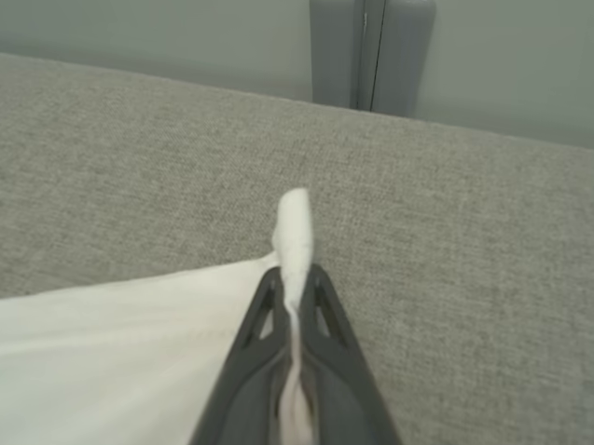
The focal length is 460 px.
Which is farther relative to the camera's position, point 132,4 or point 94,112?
point 132,4

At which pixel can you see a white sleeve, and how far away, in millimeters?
(8, 392), 89 millimeters

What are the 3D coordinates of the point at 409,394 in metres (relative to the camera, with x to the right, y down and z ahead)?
(0.022, 0.034, 0.090)

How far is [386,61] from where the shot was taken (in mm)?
422

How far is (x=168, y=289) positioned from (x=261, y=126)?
0.197ft

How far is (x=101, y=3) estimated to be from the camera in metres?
0.456

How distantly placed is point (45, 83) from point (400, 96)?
357mm

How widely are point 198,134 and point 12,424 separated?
0.281 feet

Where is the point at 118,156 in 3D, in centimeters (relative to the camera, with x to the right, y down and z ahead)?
(-4.9, -1.8, 12.6)

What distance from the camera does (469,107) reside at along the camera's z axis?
1.456ft

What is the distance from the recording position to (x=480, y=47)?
1.289 feet

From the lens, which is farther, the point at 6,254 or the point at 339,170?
the point at 339,170

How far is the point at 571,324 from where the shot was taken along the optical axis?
10.1 cm

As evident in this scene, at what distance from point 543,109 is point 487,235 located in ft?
1.201

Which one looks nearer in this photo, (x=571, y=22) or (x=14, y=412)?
(x=14, y=412)

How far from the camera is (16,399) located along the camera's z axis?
0.089 meters

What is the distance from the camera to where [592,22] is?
34.7 cm

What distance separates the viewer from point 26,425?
89 millimetres
